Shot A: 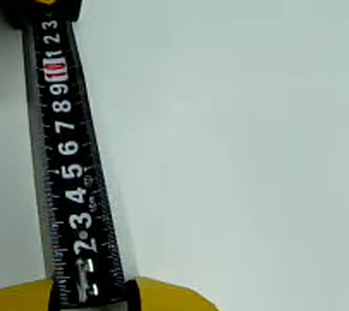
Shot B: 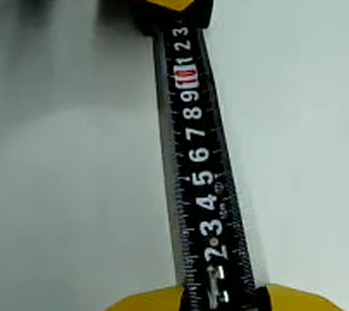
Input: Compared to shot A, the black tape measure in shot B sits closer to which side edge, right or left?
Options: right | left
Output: right
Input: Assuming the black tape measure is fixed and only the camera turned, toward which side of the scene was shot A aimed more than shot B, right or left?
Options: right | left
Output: right
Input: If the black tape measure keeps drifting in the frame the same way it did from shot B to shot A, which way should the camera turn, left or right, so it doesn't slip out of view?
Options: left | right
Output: left
